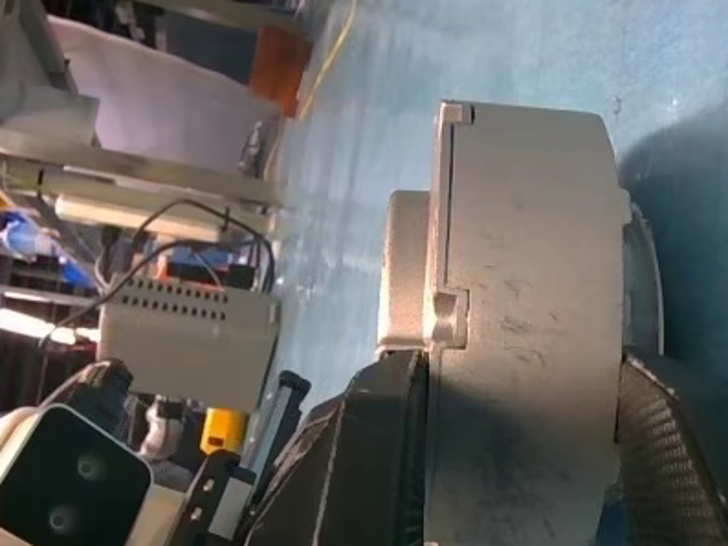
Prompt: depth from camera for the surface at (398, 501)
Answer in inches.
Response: The surface at (398, 501) sits about 3 inches away.

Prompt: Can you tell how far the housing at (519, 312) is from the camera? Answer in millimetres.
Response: The housing at (519, 312) sits about 95 millimetres away.

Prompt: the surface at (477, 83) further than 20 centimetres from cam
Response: Yep.

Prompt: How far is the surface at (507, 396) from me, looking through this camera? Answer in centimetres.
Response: Roughly 9 centimetres.

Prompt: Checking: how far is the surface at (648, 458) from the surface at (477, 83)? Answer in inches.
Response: Somewhere around 8 inches.

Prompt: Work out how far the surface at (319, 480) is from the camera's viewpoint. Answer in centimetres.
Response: Depth: 7 centimetres.

